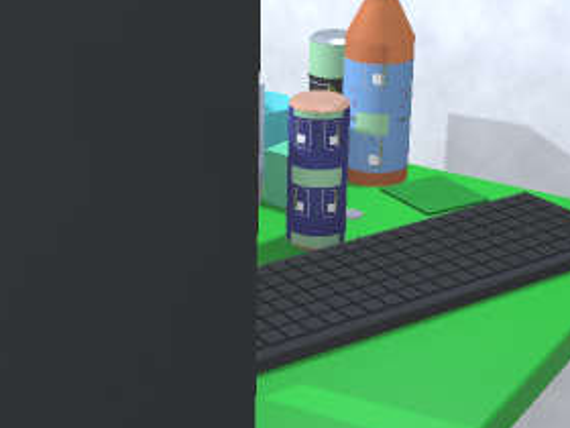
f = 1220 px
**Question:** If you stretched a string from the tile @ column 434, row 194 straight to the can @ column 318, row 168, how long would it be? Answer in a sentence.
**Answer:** The distance from the tile @ column 434, row 194 to the can @ column 318, row 168 is 196 mm.

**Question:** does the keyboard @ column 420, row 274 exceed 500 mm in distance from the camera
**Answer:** Yes.

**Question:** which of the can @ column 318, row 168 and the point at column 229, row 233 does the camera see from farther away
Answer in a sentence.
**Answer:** Ranking the can @ column 318, row 168 and the point at column 229, row 233 by depth, the farther comes out as the can @ column 318, row 168.

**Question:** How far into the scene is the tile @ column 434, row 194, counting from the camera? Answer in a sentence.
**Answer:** In camera coordinates, the tile @ column 434, row 194 has a depth of 1213 mm.

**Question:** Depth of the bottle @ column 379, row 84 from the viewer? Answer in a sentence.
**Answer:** The bottle @ column 379, row 84 lies at roughly 1197 mm from the camera.

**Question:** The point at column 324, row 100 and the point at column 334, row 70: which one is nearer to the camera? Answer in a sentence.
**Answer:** In the depth comparison of the point at column 324, row 100 and the point at column 334, row 70, the closer one is the point at column 324, row 100.

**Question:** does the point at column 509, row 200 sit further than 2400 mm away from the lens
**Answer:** No.

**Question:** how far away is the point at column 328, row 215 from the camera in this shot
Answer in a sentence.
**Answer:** The depth of the point at column 328, row 215 is 1075 mm.

